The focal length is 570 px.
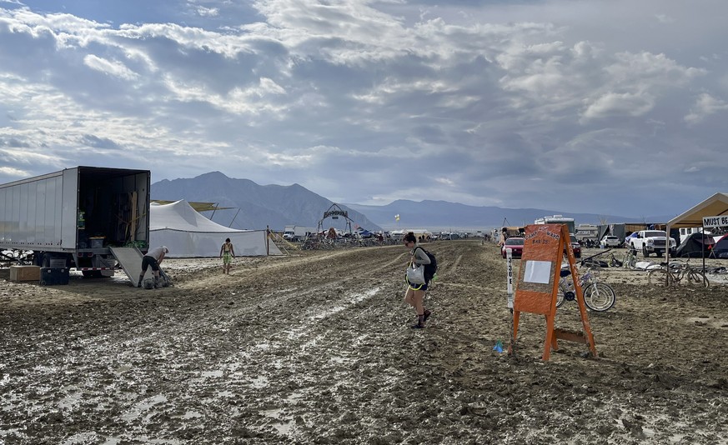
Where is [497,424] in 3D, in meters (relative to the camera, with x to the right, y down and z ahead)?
(1.23, 1.87, 5.32)

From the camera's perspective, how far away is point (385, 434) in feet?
16.6

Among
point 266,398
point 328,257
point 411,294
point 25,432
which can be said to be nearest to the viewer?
point 25,432

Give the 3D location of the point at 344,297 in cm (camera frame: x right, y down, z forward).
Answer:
(-52, 203, 1548)

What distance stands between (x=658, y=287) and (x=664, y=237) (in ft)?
77.7

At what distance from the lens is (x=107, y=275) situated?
69.2 ft

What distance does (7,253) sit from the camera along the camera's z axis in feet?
97.5

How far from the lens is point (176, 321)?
37.9ft

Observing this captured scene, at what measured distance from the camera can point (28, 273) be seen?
2070 centimetres

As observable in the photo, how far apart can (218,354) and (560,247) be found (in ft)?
16.7

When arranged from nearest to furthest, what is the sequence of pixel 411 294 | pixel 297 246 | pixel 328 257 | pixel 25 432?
1. pixel 25 432
2. pixel 411 294
3. pixel 328 257
4. pixel 297 246

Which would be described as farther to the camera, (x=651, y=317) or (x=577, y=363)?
(x=651, y=317)

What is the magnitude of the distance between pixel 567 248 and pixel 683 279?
15.6 meters

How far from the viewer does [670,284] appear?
720 inches

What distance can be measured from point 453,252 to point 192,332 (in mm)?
38157

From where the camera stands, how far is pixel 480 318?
464 inches

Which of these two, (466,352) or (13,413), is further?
(466,352)

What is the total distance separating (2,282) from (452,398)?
19859mm

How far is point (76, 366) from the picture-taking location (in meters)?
7.58

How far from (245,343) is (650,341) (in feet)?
21.5

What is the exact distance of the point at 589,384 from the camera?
262 inches

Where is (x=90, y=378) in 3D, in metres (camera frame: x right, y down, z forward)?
(-3.29, 1.88, 6.92)

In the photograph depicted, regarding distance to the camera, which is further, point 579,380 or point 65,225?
point 65,225
